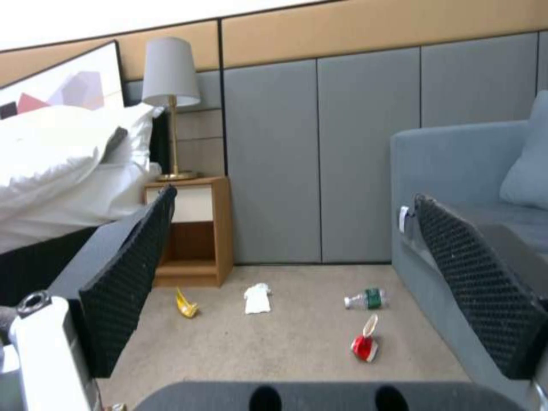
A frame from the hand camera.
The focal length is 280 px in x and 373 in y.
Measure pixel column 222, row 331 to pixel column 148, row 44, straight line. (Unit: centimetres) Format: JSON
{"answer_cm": 117}
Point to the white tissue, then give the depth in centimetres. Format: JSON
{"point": [257, 298], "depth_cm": 129}
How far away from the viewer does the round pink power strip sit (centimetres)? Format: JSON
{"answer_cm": null}
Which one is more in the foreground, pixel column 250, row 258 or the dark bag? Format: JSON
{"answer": null}
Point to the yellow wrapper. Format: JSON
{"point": [186, 303]}
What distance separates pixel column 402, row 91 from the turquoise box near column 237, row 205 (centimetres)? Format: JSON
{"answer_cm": null}
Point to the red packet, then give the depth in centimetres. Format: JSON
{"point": [366, 341], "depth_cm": 88}
